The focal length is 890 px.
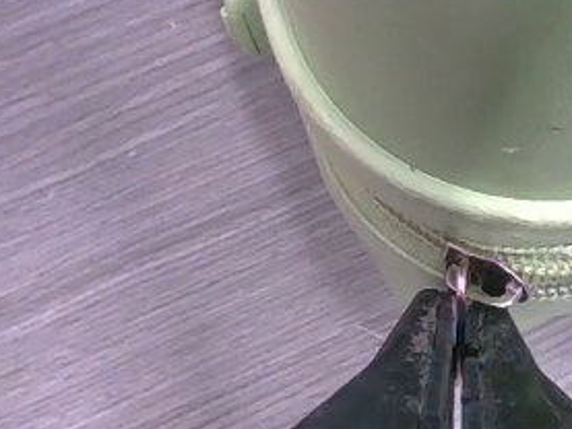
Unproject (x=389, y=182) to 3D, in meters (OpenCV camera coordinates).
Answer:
(0.015, -0.004, 0.125)

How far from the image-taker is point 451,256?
139 mm

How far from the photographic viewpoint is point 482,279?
138 mm

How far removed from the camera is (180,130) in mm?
279

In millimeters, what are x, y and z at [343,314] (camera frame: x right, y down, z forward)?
(18, 29, 260)

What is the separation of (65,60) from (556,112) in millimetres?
206

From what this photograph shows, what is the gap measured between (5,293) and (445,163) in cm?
18.1

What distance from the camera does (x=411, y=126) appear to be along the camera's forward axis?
0.387 feet

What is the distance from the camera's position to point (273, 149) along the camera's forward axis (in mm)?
275

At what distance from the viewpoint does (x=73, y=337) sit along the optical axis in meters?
0.267

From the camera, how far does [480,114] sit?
113mm

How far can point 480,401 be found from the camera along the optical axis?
9.3cm

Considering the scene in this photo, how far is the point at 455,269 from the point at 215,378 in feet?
0.439

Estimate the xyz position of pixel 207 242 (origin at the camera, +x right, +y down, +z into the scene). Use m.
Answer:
(-0.021, 0.008, 0.270)

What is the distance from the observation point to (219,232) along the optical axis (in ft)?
0.886
